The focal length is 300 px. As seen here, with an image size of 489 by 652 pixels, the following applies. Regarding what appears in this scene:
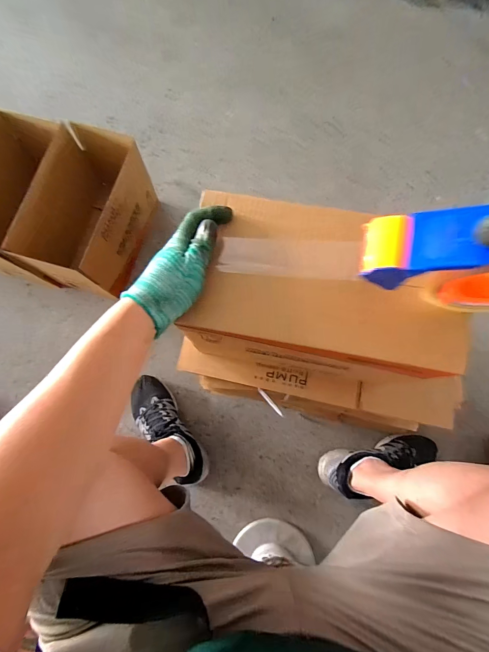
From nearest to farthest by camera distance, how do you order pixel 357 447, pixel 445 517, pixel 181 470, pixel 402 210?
pixel 445 517 → pixel 181 470 → pixel 357 447 → pixel 402 210

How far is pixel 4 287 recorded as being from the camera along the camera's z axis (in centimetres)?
85.9

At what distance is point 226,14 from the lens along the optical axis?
3.472ft

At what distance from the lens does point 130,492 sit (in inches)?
13.46

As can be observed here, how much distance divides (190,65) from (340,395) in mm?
1159

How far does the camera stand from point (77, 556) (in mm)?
280

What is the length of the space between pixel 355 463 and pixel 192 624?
469 millimetres

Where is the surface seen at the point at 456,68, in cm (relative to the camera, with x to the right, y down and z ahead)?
(71.0, -86.4, 104.2)

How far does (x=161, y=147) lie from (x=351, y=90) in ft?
2.13

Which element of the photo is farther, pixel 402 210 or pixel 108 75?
pixel 108 75

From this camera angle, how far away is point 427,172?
93.6cm

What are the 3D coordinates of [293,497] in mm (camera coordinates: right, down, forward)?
(124, 434, 758)

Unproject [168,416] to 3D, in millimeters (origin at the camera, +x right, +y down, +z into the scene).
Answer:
(-178, 213, 706)

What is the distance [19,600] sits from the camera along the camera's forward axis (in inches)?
8.37

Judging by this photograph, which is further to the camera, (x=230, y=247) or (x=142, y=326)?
(x=230, y=247)

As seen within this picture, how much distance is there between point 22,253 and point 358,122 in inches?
40.68

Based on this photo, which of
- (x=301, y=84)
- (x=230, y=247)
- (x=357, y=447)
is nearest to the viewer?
(x=230, y=247)

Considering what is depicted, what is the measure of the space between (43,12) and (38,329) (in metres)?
1.17

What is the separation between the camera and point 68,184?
777mm

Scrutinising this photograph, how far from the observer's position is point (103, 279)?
714 mm

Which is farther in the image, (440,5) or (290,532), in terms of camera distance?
(440,5)

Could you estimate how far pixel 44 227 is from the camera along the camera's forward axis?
73.9 centimetres

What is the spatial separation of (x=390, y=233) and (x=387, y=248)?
16 mm
